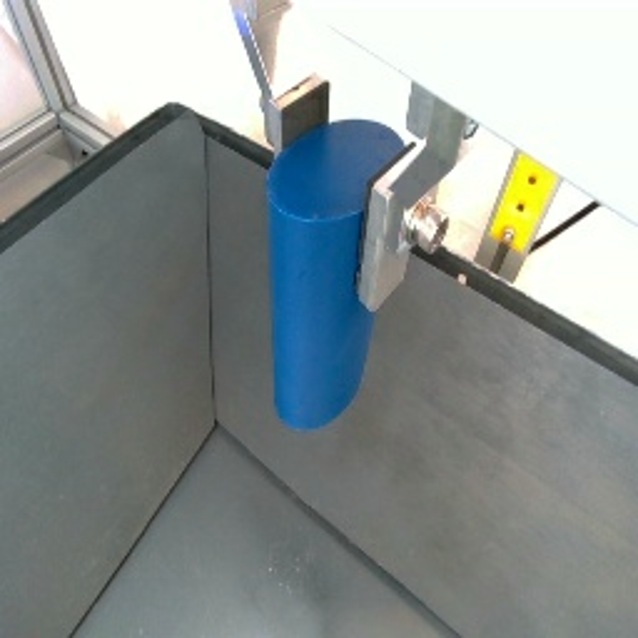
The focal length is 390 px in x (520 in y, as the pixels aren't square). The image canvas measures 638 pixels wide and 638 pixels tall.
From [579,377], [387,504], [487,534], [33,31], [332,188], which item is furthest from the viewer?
[33,31]

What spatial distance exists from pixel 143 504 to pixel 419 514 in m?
0.248

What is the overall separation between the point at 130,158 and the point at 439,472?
34.7cm

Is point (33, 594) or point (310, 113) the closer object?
point (310, 113)

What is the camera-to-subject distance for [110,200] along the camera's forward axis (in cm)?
34.8

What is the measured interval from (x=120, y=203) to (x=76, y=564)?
9.27 inches

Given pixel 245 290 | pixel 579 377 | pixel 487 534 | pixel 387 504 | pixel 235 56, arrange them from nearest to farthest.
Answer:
pixel 579 377 < pixel 487 534 < pixel 387 504 < pixel 245 290 < pixel 235 56

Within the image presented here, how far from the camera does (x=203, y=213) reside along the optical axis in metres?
0.406

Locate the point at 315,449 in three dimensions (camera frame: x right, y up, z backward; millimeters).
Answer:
(4, -90, -364)

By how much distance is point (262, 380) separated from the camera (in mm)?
386

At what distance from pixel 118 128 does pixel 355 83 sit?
0.476 meters

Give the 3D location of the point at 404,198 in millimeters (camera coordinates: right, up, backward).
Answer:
(28, 28, -116)

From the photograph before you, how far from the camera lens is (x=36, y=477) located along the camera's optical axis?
305 millimetres

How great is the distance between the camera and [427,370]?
1.073 ft

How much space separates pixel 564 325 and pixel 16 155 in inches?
33.74

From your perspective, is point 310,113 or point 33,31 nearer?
point 310,113

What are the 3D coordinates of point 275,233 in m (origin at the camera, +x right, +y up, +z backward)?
(-0.012, 0.023, -0.132)

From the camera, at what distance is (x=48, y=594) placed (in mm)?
307

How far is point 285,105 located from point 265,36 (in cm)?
1.7

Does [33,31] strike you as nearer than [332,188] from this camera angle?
No

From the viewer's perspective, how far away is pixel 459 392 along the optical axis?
31.8cm

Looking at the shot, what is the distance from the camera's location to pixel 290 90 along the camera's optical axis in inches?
5.42

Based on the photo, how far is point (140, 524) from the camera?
355 millimetres
